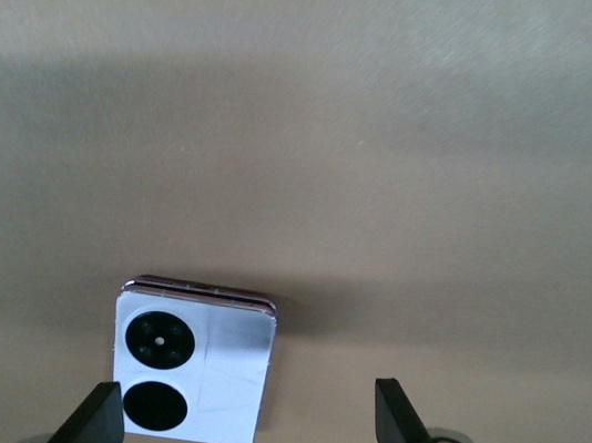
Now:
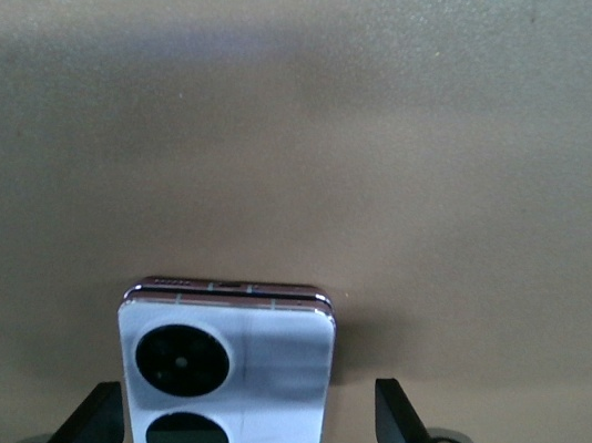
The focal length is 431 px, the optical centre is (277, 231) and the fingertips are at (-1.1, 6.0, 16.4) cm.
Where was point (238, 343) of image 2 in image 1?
[204, 330]
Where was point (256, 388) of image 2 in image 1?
[213, 367]
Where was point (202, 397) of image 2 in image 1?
[171, 370]
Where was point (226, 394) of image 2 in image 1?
[190, 370]
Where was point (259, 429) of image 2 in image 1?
[212, 400]
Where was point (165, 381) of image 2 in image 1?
[145, 355]
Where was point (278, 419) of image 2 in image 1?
[227, 393]
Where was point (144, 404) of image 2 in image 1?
[126, 372]
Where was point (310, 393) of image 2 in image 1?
[253, 375]
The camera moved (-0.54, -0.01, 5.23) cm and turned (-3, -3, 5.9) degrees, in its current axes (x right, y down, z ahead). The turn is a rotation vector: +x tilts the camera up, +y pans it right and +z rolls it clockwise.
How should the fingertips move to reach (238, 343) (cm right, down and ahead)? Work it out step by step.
In image 1: (204, 330)
Lens distortion: small
With the camera's turn undone = (204, 330) rotated by (3, 3, -5.9) degrees = (237, 312)
Disparity in y = 312 − 343 = -31 px
Pixels from centre = 312 − 231 = 81 px
Depth = (focal length × move down − pixels from centre × move ahead) / disparity = (431 × (-0.01) − 81 × 5.23) / (-31) = (-4.31 − 423.63) / (-31) = -427.94 / (-31) = 13.8 cm
Right of the camera = (x − centre x) × depth / focal length = (238 − 277) × 13.8 / 431 = -1.2 cm
Down from the camera = (y − centre y) × depth / focal length = (343 − 231) × 13.8 / 431 = 3.6 cm
From the fingertips = (right, down, depth) − fingertips = (-1.2, 3.6, 13.8) − (-1.1, 6.0, 16.4) = (-0.1, -2.4, -2.6) cm
Is that point where the fingertips would close? no
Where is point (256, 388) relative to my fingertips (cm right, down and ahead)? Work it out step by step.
In image 1: (213, 367)
Lens distortion: small
With the camera's turn undone = (213, 367) rotated by (3, 3, -5.9) degrees = (250, 346)
Disparity in y = 346 − 388 = -42 px
Pixels from centre = 346 − 231 = 115 px
Depth = (focal length × move down − pixels from centre × move ahead) / disparity = (431 × (-0.01) − 115 × 5.23) / (-42) = (-4.31 − 601.45) / (-42) = -605.76 / (-42) = 14.4 cm
Right of the camera = (x − centre x) × depth / focal length = (256 − 277) × 14.4 / 431 = -0.7 cm
Down from the camera = (y − centre y) × depth / focal length = (388 − 231) × 14.4 / 431 = 5.2 cm
From the fingertips = (right, down, depth) − fingertips = (-0.7, 5.2, 14.4) − (-1.1, 6.0, 16.4) = (0.4, -0.8, -2.0) cm
Is that point where the fingertips would close? yes
